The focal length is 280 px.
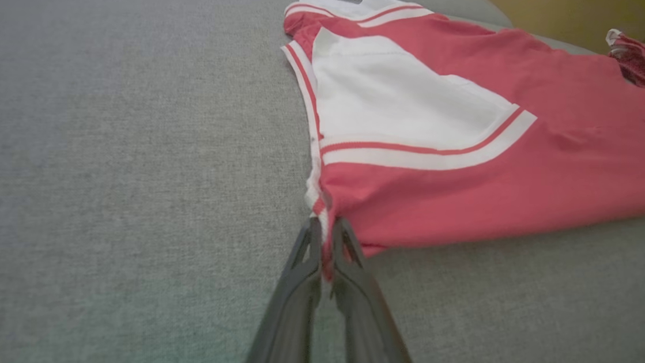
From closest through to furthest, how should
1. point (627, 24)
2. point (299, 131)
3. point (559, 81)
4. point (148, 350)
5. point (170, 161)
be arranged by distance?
point (148, 350) < point (170, 161) < point (299, 131) < point (559, 81) < point (627, 24)

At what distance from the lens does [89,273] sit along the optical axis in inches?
3.82

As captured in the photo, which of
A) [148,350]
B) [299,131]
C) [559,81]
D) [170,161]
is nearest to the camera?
[148,350]

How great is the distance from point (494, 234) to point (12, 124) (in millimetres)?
237

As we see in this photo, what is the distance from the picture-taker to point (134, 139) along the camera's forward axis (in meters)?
0.136

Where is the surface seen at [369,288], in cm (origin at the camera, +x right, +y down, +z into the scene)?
(1.2, 2.7, 7.0)

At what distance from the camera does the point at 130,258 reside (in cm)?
10.3

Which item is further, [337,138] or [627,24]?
[627,24]

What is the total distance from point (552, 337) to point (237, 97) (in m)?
0.203

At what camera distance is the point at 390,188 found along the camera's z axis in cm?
12.2

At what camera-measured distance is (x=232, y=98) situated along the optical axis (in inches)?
6.59

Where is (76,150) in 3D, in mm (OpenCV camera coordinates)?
(-112, -14, 126)

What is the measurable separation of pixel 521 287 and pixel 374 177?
0.301 feet

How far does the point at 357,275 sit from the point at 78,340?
0.094m

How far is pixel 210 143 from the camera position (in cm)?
14.3

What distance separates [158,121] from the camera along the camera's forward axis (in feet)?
0.479

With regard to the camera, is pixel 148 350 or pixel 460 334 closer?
pixel 148 350

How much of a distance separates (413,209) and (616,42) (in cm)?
49.3

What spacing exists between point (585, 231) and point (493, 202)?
3.02 inches

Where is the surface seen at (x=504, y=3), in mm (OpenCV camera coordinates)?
(481, -472, 750)

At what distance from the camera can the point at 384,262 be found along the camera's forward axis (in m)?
0.123

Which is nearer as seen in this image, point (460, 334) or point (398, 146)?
point (460, 334)

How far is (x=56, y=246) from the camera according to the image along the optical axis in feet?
0.328
